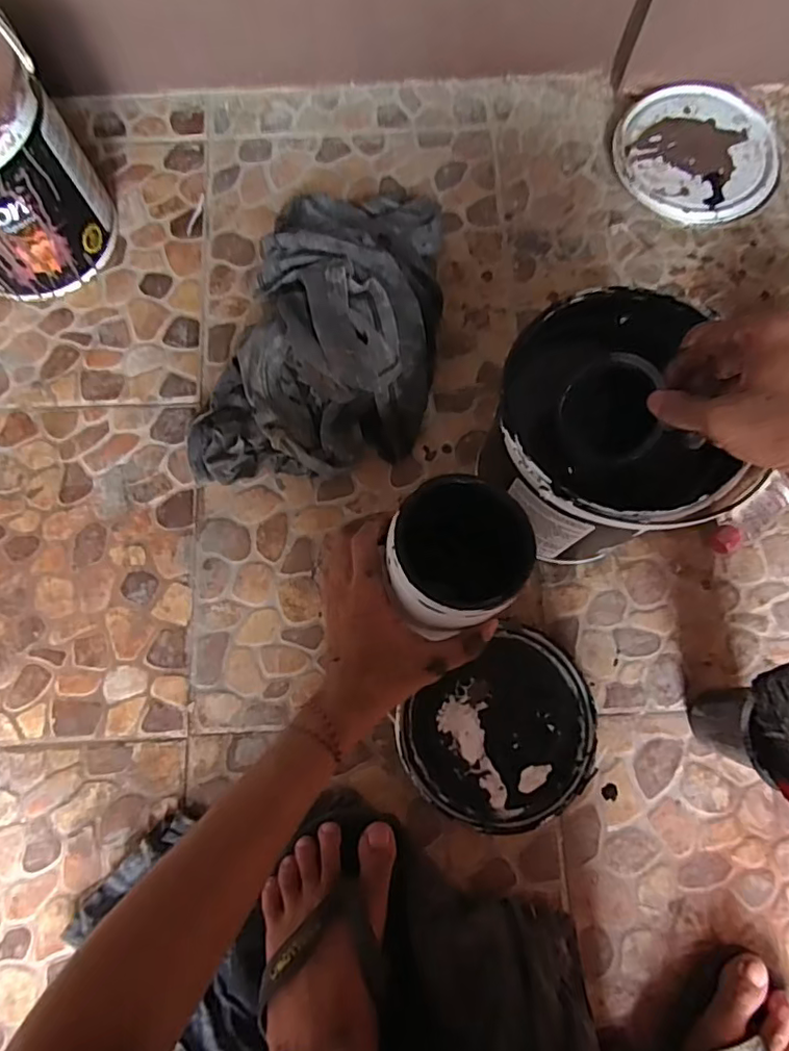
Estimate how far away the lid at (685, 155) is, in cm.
67.1
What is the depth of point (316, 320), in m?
0.528
